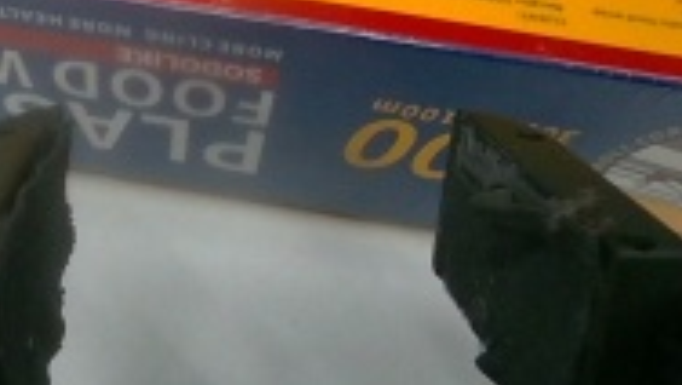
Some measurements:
Work out how far the point at 121,241 is from the camera's viewpoint. I need it in mm.
161 mm
Work out how far the point at 302,132 is from the camera's viewpoint. I need it in mm.
148 mm
Work out how far the point at 625,332 is from the camera's viewpoint. I need it in mm.
78 mm
Work out how far the point at 618,368 is from the camera's viewpoint. I need it in mm.
79 mm
Work out how far the point at 324,125 is from the camera's viewpoint. I need it in mm.
147 mm
